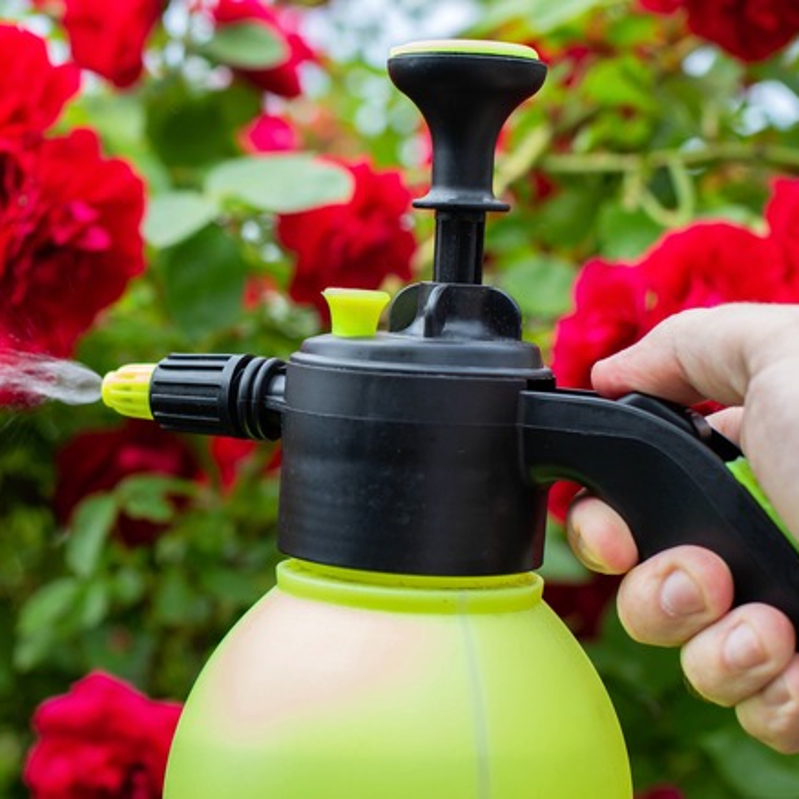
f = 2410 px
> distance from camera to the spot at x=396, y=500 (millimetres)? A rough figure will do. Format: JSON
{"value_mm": 580}
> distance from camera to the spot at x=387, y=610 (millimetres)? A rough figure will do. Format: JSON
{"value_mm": 585}
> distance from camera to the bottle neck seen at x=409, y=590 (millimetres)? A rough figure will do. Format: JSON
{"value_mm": 585}
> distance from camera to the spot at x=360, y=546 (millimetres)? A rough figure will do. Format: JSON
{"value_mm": 583}
